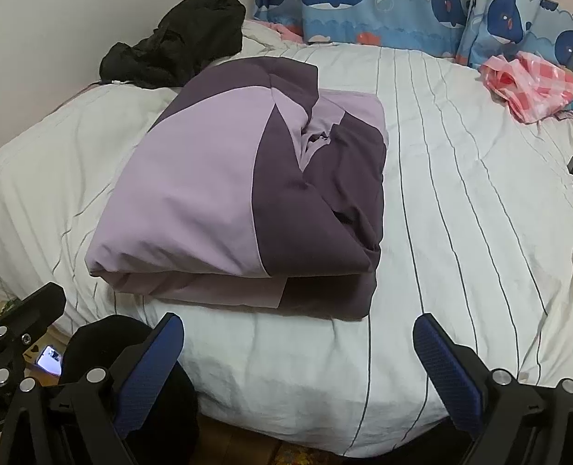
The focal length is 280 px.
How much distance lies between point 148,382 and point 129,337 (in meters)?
0.178

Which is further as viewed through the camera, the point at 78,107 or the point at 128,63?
the point at 128,63

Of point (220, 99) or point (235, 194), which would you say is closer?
point (235, 194)

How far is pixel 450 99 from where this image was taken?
61.9cm

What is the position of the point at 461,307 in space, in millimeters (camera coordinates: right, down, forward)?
(179, 77, 244)

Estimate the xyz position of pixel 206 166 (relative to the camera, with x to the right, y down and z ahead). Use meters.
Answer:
(-0.064, -0.053, 0.218)

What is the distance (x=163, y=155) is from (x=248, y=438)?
1.950ft

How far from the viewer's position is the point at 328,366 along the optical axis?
0.227 metres

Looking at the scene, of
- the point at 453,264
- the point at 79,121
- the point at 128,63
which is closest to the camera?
the point at 453,264

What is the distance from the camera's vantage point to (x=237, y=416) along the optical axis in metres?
0.246

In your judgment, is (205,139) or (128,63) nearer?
(205,139)

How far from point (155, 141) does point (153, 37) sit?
2.224 ft

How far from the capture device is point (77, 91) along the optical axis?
2.139 feet

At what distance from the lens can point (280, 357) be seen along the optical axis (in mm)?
236

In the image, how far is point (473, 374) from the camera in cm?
6.4

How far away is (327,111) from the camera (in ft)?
1.155

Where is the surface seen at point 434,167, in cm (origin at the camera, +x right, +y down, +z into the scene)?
(24.8, -11.1, 42.4)

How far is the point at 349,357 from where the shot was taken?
229 mm

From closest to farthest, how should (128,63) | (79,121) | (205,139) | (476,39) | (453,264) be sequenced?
1. (205,139)
2. (453,264)
3. (79,121)
4. (128,63)
5. (476,39)

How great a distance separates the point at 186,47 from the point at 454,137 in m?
0.733

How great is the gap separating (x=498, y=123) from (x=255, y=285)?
712 millimetres

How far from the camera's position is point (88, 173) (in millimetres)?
411

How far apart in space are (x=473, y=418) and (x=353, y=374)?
182 millimetres
